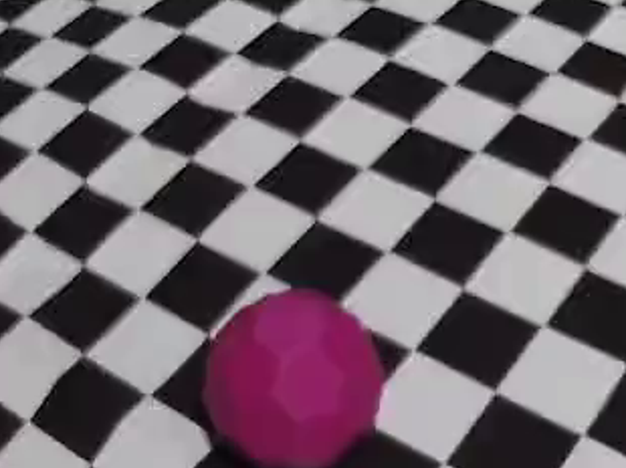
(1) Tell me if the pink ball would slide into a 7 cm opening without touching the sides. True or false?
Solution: True
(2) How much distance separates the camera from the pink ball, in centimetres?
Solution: 19.4
